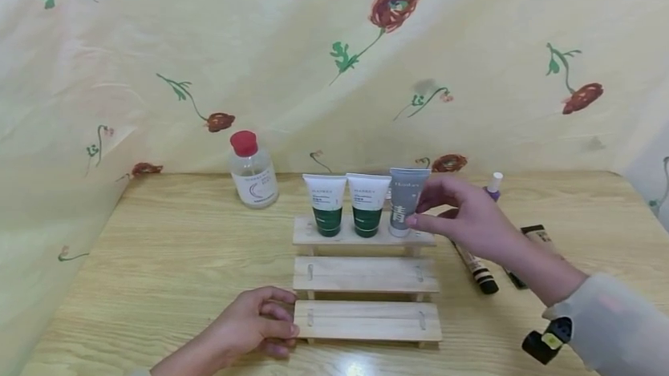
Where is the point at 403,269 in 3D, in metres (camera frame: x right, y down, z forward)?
(0.095, 0.124, 0.553)

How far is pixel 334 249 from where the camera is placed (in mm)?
659

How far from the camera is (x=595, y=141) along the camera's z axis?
0.690 meters

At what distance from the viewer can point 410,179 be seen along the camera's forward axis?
0.456 metres

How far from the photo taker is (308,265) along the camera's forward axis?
0.570 metres

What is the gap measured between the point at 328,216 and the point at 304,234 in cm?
6.3

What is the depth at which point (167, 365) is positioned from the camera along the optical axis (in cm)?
44.4

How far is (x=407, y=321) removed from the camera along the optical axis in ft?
1.801

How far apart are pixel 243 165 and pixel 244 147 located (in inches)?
2.01

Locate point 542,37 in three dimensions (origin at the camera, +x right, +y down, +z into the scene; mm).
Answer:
(297, -239, 535)

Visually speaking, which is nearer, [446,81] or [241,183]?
[446,81]

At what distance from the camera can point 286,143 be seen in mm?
725

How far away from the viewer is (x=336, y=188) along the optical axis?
0.476 m

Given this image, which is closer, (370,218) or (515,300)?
(370,218)

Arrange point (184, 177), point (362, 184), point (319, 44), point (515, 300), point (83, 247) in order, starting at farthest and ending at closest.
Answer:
point (184, 177), point (83, 247), point (515, 300), point (319, 44), point (362, 184)

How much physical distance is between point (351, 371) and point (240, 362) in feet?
0.494

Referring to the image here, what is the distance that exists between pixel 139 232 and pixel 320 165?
0.374 meters

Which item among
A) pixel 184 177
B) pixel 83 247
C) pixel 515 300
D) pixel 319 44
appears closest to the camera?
pixel 319 44

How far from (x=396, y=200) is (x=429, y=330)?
206mm

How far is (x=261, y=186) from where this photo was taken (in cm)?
68.8

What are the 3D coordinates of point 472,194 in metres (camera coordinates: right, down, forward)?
(0.163, 0.007, 0.464)

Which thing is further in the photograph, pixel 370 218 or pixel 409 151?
pixel 409 151

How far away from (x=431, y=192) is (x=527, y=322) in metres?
0.257
